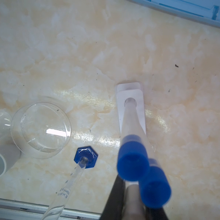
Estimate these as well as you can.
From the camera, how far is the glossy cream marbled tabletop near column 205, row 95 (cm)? 19.2
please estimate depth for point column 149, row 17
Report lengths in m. 0.187
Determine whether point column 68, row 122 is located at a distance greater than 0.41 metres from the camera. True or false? False
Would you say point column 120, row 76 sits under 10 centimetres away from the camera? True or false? False
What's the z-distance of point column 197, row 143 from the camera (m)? 0.209
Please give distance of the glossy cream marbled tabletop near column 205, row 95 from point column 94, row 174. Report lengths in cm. 24.8
